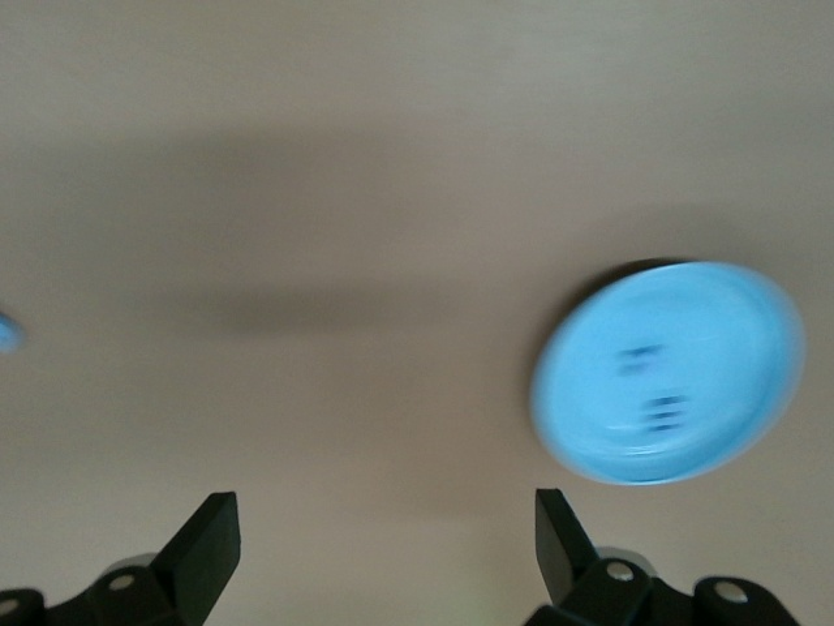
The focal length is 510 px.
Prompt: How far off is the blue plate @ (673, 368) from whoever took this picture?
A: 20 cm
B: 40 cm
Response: B

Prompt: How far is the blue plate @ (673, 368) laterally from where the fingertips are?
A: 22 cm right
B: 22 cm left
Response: A

